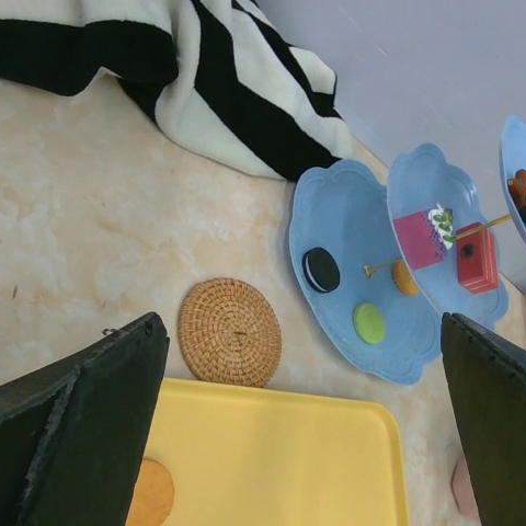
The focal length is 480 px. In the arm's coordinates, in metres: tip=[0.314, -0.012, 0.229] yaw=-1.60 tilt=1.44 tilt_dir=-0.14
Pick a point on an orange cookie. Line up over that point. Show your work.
Orange cookie: pixel (153, 490)
Going straight down, the gripper lands at: (76, 424)
Gap right in the picture ≈ 0.052 m
Gap up in the picture ≈ -0.033 m
Picture right, in the arm's axes = (cos(yaw), sin(yaw)) = (cos(-1.60), sin(-1.60)) = (-0.029, -1.000)
Picture up, in the arm's axes = (-sin(yaw), cos(yaw)) = (1.000, -0.029)
Move = gap right × picture right + gap up × picture up = 0.052 × (-0.029, -1.000) + (-0.033) × (1.000, -0.029) = (-0.035, -0.051) m
Target = tip + move = (0.314, -0.012) + (-0.035, -0.051) = (0.279, -0.063) m
Distance to move = √((-0.035)² + (-0.051)²) = 0.062 m
Lined up before moving (within 0.02 m)? 0.062 ≥ 0.02, so no
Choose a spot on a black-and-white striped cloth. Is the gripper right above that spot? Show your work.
Black-and-white striped cloth: pixel (235, 90)
Going straight down, the gripper lands at: (76, 424)
Gap right in the picture ≈ 0.051 m
Gap up in the picture ≈ 0.286 m
Picture right, in the arm's axes = (cos(yaw), sin(yaw)) = (cos(-1.60), sin(-1.60)) = (-0.029, -1.000)
Picture up, in the arm's axes = (-sin(yaw), cos(yaw)) = (1.000, -0.029)
Move = gap right × picture right + gap up × picture up = 0.051 × (-0.029, -1.000) + 0.286 × (1.000, -0.029) = (0.285, -0.059) m
Target = tip + move = (0.314, -0.012) + (0.285, -0.059) = (0.599, -0.071) m
Distance to move = √(0.285² + (-0.059)²) = 0.291 m
Lined up (within 0.02 m)? 0.291 ≥ 0.02, so no
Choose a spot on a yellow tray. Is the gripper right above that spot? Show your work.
Yellow tray: pixel (279, 459)
Going straight down, the gripper lands at: (76, 424)
Gap right in the picture ≈ 0.157 m
Gap up in the picture ≈ -0.005 m
Picture right, in the arm's axes = (cos(yaw), sin(yaw)) = (cos(-1.60), sin(-1.60)) = (-0.029, -1.000)
Picture up, in the arm's axes = (-sin(yaw), cos(yaw)) = (1.000, -0.029)
Move = gap right × picture right + gap up × picture up = 0.157 × (-0.029, -1.000) + (-0.005) × (1.000, -0.029) = (-0.010, -0.157) m
Target = tip + move = (0.314, -0.012) + (-0.010, -0.157) = (0.304, -0.169) m
Distance to move = √((-0.010)² + (-0.157)²) = 0.157 m
Lined up (within 0.02 m)? 0.157 ≥ 0.02, so no
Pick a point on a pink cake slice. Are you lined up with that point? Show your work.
Pink cake slice: pixel (419, 238)
Going straight down, the gripper lands at: (76, 424)
Gap right in the picture ≈ 0.206 m
Gap up in the picture ≈ 0.163 m
Picture right, in the arm's axes = (cos(yaw), sin(yaw)) = (cos(-1.60), sin(-1.60)) = (-0.029, -1.000)
Picture up, in the arm's axes = (-sin(yaw), cos(yaw)) = (1.000, -0.029)
Move = gap right × picture right + gap up × picture up = 0.206 × (-0.029, -1.000) + 0.163 × (1.000, -0.029) = (0.157, -0.211) m
Target = tip + move = (0.314, -0.012) + (0.157, -0.211) = (0.471, -0.223) m
Distance to move = √(0.157² + (-0.211)²) = 0.263 m
Lined up (within 0.02 m)? 0.263 ≥ 0.02, so no
